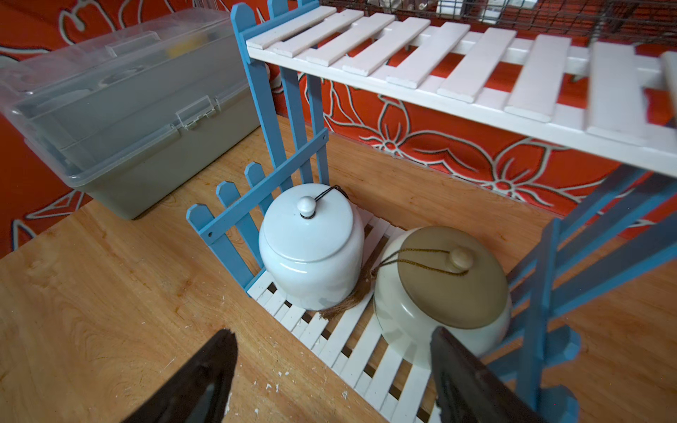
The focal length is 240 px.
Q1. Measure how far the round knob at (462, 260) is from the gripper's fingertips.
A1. 6.3 inches

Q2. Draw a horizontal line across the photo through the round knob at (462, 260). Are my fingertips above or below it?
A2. below

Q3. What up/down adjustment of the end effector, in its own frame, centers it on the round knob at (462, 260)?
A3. 1.7 inches down

